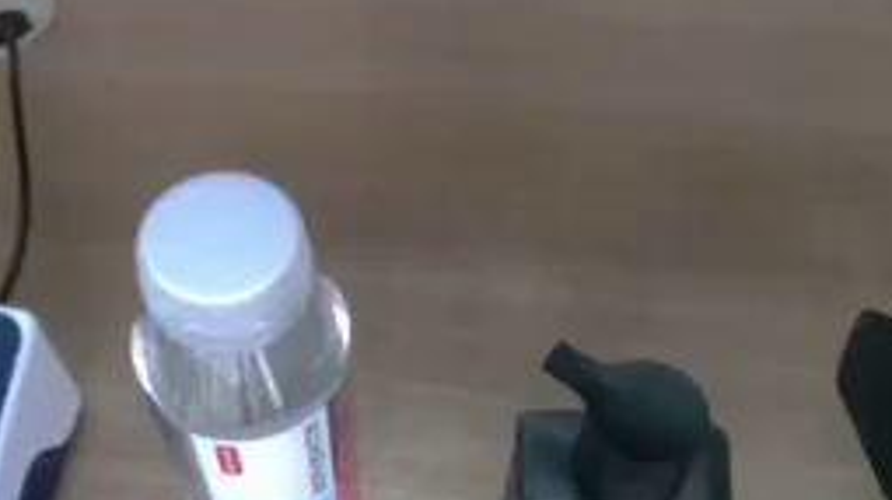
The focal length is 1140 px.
Would a finger opening of 6.5 cm be too small for the white cap at column 225, row 263?
A. No B. Yes
Answer: A.
Where the bottle at column 243, row 330 currently is, that's where the white cap at column 225, row 263 should go; what's the move in the camera's left/right, up/down and forward/back directions? (Unit: centimetres)
Answer: 0.4 cm to the right, 1.5 cm down and 0.4 cm forward.
